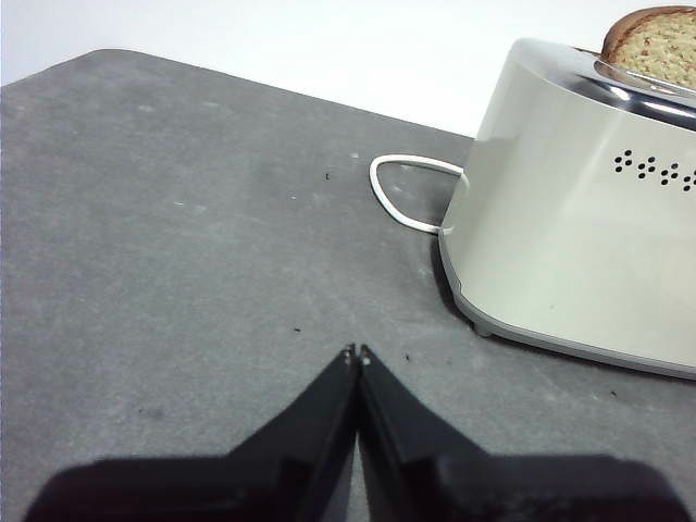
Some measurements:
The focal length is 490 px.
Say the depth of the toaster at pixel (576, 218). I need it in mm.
287 mm
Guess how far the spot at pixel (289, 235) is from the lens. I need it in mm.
408 mm
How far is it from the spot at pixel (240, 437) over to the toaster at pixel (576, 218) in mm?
220 mm
